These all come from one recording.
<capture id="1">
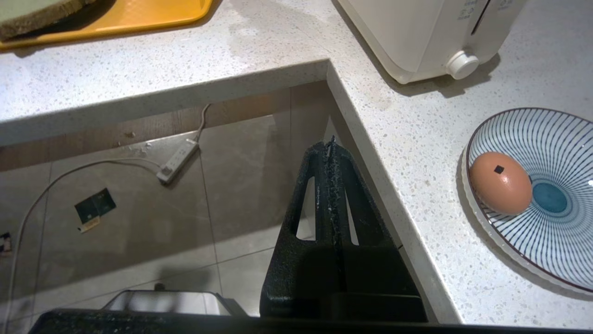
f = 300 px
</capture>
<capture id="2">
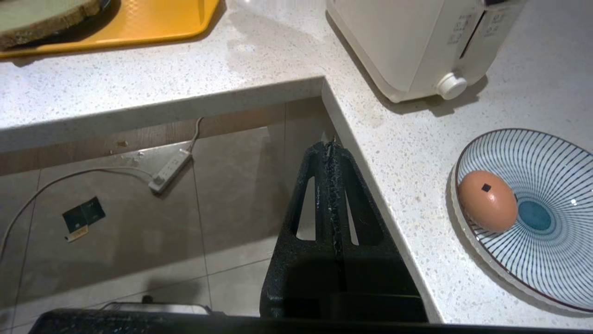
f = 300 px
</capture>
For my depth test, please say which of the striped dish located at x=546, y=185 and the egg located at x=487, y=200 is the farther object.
striped dish

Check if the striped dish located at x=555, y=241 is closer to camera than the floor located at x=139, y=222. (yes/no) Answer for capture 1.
Yes

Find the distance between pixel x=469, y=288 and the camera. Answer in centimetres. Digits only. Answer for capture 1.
24.4

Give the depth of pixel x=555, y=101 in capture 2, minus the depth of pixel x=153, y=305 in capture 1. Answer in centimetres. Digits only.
-34.4

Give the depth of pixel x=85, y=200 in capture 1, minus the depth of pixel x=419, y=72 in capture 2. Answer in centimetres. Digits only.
84.5

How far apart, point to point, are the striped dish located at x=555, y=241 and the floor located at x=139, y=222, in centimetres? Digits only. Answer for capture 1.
118.3

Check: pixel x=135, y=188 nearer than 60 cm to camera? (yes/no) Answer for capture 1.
No

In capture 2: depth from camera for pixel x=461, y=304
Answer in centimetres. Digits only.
24.9

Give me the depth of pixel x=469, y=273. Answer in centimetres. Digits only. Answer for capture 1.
25.0

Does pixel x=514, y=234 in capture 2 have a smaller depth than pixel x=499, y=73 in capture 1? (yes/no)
Yes

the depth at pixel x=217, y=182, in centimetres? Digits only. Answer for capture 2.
121.8

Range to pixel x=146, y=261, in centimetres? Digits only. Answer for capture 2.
103.2

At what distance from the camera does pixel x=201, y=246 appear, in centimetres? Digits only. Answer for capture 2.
107.4

